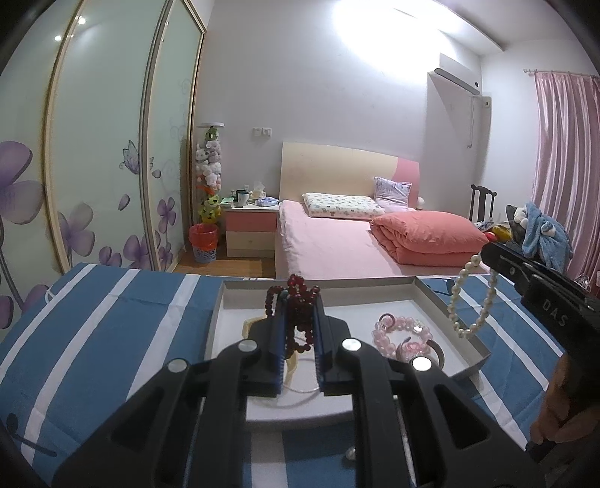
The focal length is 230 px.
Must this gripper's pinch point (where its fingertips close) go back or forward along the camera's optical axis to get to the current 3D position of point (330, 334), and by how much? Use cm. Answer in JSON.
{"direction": "back", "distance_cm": 4.4}

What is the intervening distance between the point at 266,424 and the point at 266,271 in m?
1.74

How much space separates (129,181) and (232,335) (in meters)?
1.27

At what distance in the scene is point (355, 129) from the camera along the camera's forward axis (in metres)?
2.05

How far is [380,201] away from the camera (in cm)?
210.4

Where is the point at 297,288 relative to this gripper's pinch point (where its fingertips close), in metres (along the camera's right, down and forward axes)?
(-0.001, -0.013, -0.014)

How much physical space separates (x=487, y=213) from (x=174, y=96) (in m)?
3.49

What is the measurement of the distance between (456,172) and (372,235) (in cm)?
188.5

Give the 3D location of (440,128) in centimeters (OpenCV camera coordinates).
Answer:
(167.0, -138.6, 210.2)

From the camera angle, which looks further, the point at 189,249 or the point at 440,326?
the point at 189,249

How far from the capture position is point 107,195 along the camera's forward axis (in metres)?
0.83

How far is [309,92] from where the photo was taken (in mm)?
1861

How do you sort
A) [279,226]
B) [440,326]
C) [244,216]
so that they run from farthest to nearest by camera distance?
1. [244,216]
2. [279,226]
3. [440,326]

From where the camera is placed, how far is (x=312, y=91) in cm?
185.8

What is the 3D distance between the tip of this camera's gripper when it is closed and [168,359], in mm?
195

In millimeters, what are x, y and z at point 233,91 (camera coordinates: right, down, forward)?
(-619, -1447, 1767)

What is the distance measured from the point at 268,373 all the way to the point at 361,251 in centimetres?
130.4

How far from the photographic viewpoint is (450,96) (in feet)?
6.38

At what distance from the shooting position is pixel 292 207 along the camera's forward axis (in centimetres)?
199.4

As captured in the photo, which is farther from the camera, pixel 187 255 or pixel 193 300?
pixel 187 255

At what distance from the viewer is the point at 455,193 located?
2.43 meters

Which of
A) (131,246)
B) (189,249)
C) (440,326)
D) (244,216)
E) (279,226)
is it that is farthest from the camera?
(189,249)

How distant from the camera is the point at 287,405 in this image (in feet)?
0.60

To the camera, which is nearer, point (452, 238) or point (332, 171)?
point (452, 238)

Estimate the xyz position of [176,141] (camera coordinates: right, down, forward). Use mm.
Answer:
(-1018, -853, 1570)

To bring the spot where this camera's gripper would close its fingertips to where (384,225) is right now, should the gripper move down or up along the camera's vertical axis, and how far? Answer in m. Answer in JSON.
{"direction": "up", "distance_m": 0.166}

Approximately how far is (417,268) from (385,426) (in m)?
1.31
